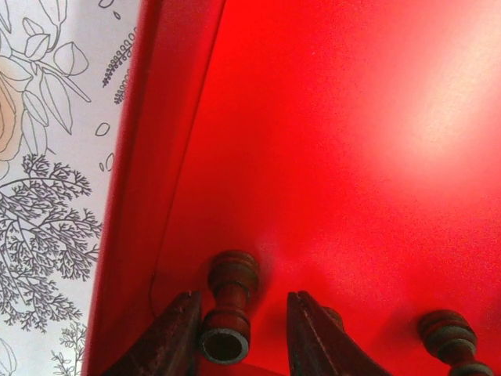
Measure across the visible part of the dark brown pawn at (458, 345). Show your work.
Actual size ≈ 1.4 cm
Endpoints: (435, 357), (476, 337)
Apparent size = sqrt((476 - 435)^2 + (357 - 337)^2) = 46 px
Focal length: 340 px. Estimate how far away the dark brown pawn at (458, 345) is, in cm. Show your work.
Distance from the camera = focal length * actual size / apparent size = 340 * 1.4 / 46 = 10.3 cm
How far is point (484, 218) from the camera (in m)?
0.096
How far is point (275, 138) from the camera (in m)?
0.092
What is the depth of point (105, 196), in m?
0.111
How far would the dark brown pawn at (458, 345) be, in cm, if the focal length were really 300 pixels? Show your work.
Distance from the camera = focal length * actual size / apparent size = 300 * 1.4 / 46 = 9.1 cm
